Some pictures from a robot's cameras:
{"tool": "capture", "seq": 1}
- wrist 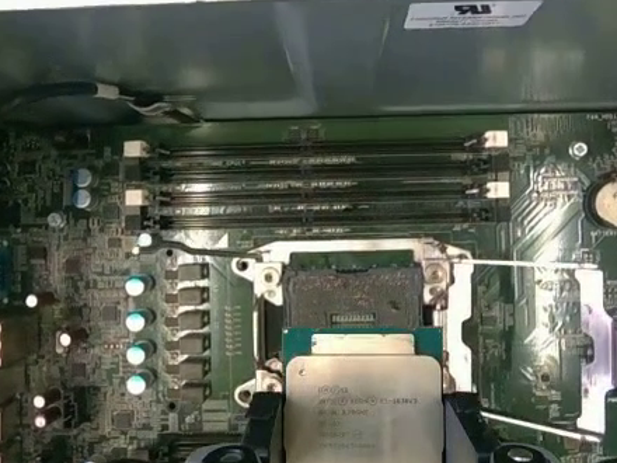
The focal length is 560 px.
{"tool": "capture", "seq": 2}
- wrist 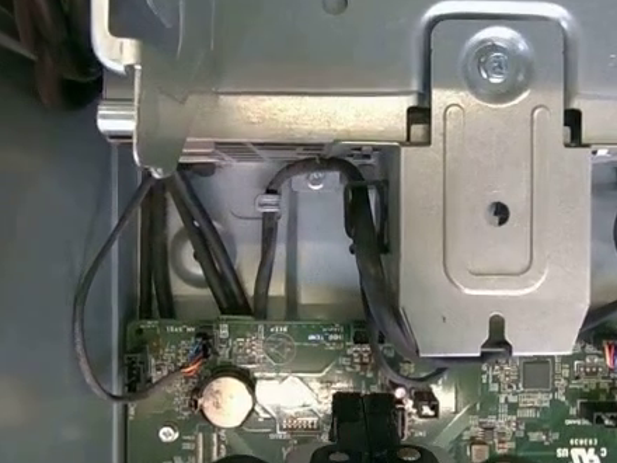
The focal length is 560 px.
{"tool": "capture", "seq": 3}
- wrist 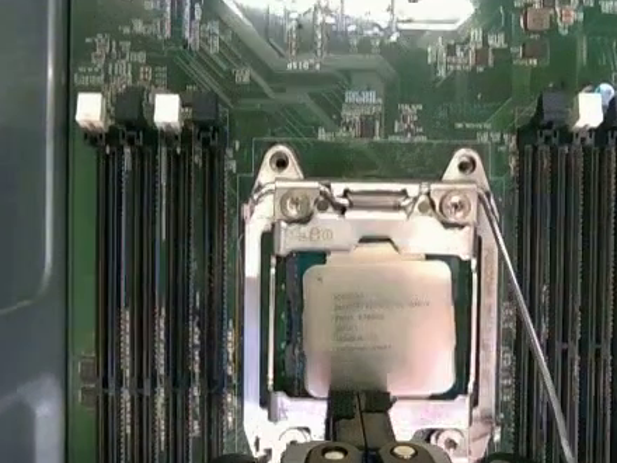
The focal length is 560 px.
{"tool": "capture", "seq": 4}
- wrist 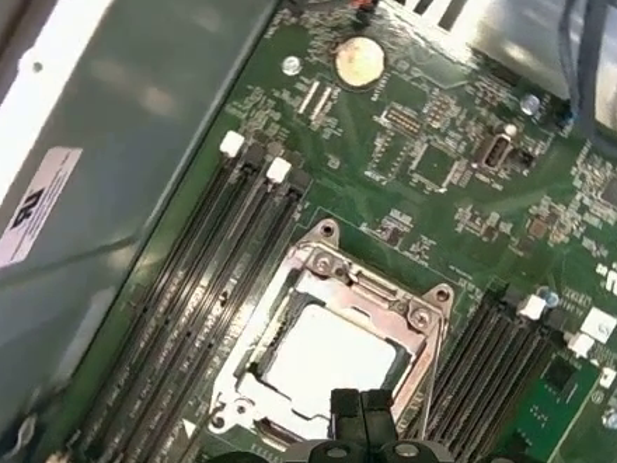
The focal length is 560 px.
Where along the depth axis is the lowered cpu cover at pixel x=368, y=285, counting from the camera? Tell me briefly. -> I'd say 22.9 cm.
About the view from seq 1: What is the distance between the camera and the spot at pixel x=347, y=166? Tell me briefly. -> Depth: 23.8 cm.
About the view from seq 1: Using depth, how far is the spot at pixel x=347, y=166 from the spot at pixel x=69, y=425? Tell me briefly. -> Approximately 16.2 cm.
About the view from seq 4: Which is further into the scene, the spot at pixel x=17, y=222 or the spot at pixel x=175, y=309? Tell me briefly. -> The spot at pixel x=175, y=309 is farther.
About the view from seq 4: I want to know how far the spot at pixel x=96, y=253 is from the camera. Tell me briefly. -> About 18.3 cm.
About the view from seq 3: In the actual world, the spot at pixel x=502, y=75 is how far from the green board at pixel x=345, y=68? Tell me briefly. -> Roughly 4.7 cm in a straight line.
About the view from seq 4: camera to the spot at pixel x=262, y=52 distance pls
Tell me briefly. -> I'd say 22.6 cm.
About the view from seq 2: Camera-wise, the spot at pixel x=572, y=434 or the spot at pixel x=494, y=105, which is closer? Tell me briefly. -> The spot at pixel x=494, y=105, I think.
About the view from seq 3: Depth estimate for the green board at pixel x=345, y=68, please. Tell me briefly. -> About 16.3 cm.
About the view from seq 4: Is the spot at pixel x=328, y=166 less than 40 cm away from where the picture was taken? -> Yes.
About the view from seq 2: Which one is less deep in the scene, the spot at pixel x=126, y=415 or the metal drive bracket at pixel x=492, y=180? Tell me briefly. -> The metal drive bracket at pixel x=492, y=180 is nearer.
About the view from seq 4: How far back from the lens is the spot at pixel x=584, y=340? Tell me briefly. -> Close to 21.5 cm.
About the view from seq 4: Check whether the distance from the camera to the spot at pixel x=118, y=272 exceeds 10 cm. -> Yes.
